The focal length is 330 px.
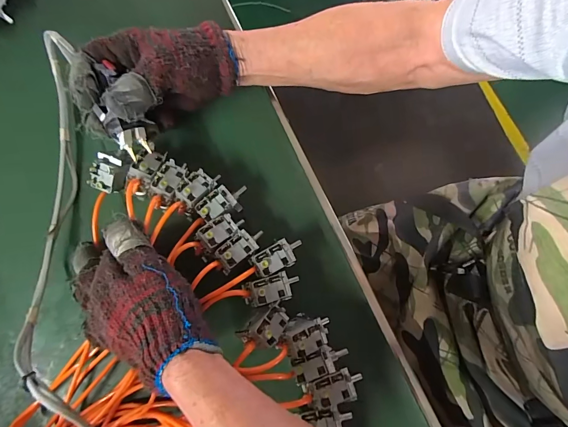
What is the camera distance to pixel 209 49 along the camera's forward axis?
31.9 centimetres

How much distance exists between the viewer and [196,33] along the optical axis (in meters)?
0.316

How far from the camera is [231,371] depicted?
25.1 cm

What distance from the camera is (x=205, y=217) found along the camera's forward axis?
32.9 centimetres

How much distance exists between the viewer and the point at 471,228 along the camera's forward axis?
1.263 ft

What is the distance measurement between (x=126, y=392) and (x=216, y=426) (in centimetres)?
16.0

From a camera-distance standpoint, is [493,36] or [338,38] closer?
[493,36]

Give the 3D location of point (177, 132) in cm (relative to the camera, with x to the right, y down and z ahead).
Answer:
(-12.2, -9.2, 37.7)

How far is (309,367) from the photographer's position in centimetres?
30.0

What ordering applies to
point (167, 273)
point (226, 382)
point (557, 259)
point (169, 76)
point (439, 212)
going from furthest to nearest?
1. point (439, 212)
2. point (169, 76)
3. point (167, 273)
4. point (226, 382)
5. point (557, 259)

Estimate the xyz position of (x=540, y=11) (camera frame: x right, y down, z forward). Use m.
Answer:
(0.165, -0.129, 0.212)

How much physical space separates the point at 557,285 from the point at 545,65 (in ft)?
0.487

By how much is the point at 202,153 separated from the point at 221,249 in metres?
0.125

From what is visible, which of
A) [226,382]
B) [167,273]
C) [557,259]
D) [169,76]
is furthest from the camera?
[169,76]

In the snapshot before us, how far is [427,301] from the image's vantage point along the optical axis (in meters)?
0.377

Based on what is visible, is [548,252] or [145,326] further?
[145,326]

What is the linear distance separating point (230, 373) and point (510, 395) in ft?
0.990

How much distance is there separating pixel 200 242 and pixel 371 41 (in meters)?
0.260

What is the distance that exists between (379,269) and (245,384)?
24.6cm

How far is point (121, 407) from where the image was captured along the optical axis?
335mm

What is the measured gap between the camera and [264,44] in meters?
0.336

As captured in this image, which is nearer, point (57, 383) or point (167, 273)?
point (167, 273)

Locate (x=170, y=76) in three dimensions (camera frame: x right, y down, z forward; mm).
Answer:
(-105, -126, 304)
